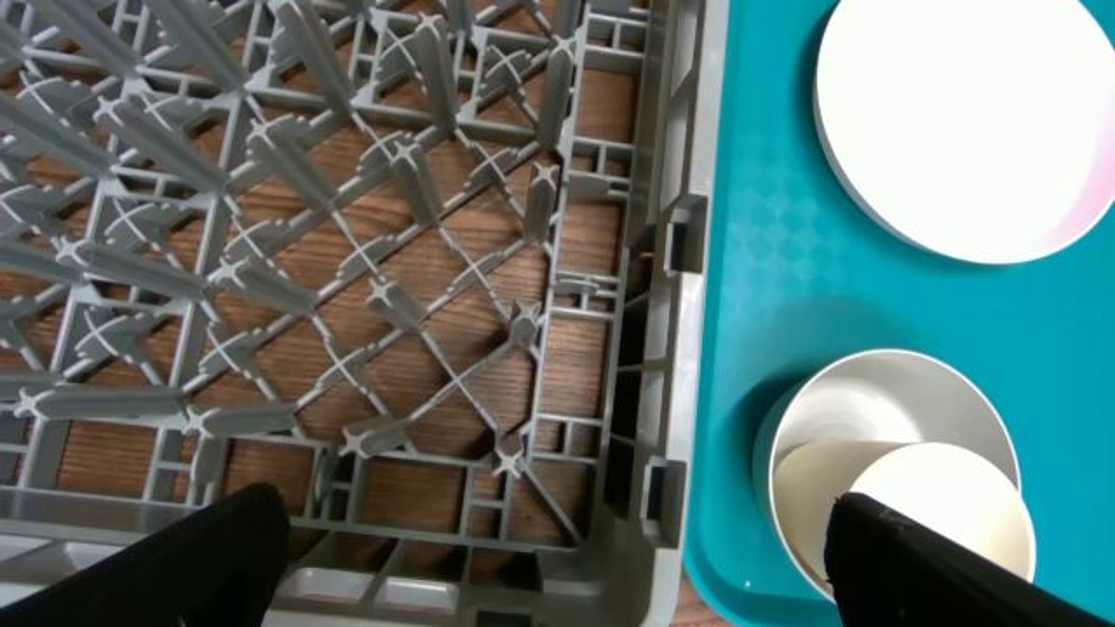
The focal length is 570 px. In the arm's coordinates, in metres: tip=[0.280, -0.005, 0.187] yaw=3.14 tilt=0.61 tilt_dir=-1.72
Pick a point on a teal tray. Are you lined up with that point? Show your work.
Teal tray: pixel (826, 289)
Where the gripper would land if lowered vertically: (519, 441)
Error right in the picture ≈ 0.167 m
Error up in the picture ≈ 0.080 m
Picture right, in the arm's axes = (cos(yaw), sin(yaw)) = (cos(3.14), sin(3.14)) = (-1.000, 0.002)
Picture up, in the arm's axes = (-sin(yaw), cos(yaw)) = (-0.002, -1.000)
Move = error right × picture right + error up × picture up = 0.167 × (-1.000, 0.002) + 0.080 × (-0.002, -1.000) = (-0.167, -0.080) m
New position = tip + move = (0.280, -0.005) + (-0.167, -0.080) = (0.113, -0.085) m
Distance to move = √((-0.167)² + (-0.080)²) = 0.185 m
Lined up (within 0.02 m)? 0.185 ≥ 0.02, so no
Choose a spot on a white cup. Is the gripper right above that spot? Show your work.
White cup: pixel (931, 479)
Where the gripper would land if lowered vertically: (519, 441)
Error right in the picture ≈ 0.150 m
Error up in the picture ≈ -0.010 m
Picture right, in the arm's axes = (cos(yaw), sin(yaw)) = (cos(3.14), sin(3.14)) = (-1.000, 0.002)
Picture up, in the arm's axes = (-sin(yaw), cos(yaw)) = (-0.002, -1.000)
Move = error right × picture right + error up × picture up = 0.150 × (-1.000, 0.002) + (-0.010) × (-0.002, -1.000) = (-0.150, 0.010) m
New position = tip + move = (0.280, -0.005) + (-0.150, 0.010) = (0.130, 0.005) m
Distance to move = √((-0.150)² + 0.010²) = 0.150 m
Lined up (within 0.02 m)? 0.150 ≥ 0.02, so no
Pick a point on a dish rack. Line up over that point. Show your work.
Dish rack: pixel (323, 42)
Where the gripper would land if lowered vertically: (519, 441)
Error right in the picture ≈ -0.086 m
Error up in the picture ≈ 0.163 m
Picture right, in the arm's axes = (cos(yaw), sin(yaw)) = (cos(3.14), sin(3.14)) = (-1.000, 0.002)
Picture up, in the arm's axes = (-sin(yaw), cos(yaw)) = (-0.002, -1.000)
Move = error right × picture right + error up × picture up = -0.086 × (-1.000, 0.002) + 0.163 × (-0.002, -1.000) = (0.086, -0.163) m
New position = tip + move = (0.280, -0.005) + (0.086, -0.163) = (0.366, -0.168) m
Distance to move = √(0.086² + (-0.163)²) = 0.184 m
Lined up before the move (within 0.02 m)? 0.184 ≥ 0.02, so no
